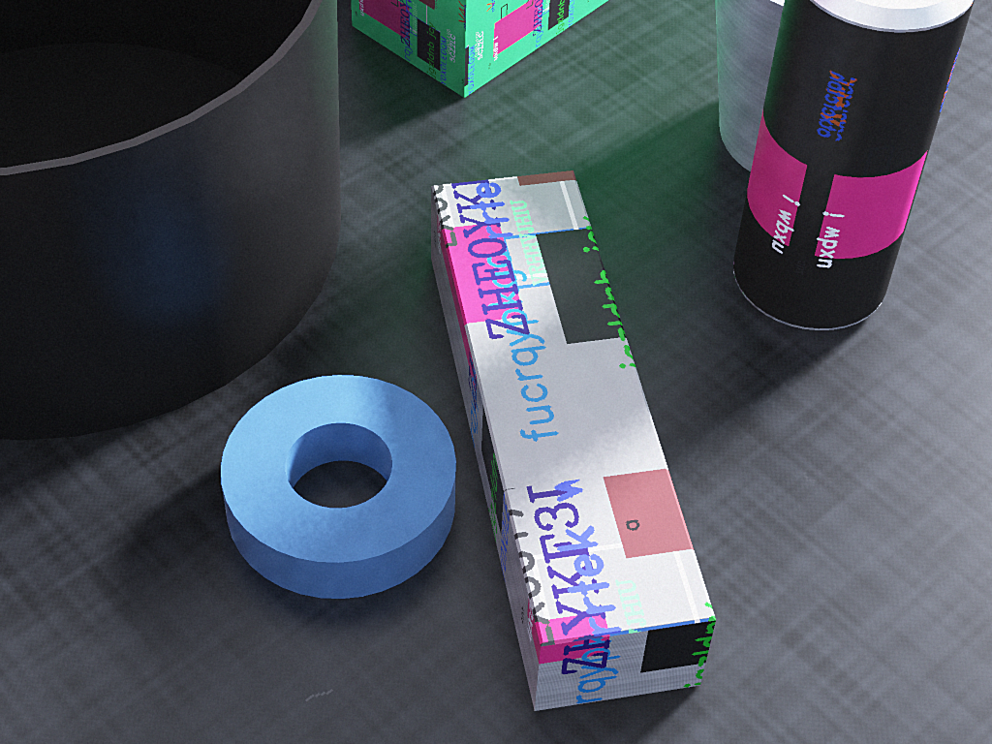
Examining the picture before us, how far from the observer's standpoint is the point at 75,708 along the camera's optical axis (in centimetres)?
47.5

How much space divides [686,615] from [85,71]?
0.33 m

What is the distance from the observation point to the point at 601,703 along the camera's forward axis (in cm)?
48.1

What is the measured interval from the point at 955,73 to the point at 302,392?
30.3 centimetres

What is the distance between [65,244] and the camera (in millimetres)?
472

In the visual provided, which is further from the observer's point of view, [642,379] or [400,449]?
[642,379]

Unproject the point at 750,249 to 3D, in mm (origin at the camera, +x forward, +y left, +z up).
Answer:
(564, -84, 41)

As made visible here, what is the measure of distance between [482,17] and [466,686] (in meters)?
0.26

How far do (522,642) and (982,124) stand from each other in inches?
11.60

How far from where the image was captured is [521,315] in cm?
52.6

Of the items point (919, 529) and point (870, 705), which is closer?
point (870, 705)

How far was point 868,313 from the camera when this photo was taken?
0.57m

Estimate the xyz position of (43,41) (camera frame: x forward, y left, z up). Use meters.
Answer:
(0.651, 0.173, 0.127)

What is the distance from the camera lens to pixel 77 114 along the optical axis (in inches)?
24.72

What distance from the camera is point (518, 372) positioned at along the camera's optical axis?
0.51m

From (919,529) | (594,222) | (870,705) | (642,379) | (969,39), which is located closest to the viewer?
(870,705)

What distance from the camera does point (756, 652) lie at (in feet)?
1.62

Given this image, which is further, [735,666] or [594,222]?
[594,222]

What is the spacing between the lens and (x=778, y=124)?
0.52 m

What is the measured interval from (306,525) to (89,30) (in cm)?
25.6

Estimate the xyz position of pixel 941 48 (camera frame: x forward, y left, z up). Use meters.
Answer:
(0.485, -0.127, 0.092)

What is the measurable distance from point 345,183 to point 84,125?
10.0 centimetres

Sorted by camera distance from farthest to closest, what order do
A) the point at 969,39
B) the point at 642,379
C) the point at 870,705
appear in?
the point at 969,39 > the point at 642,379 > the point at 870,705
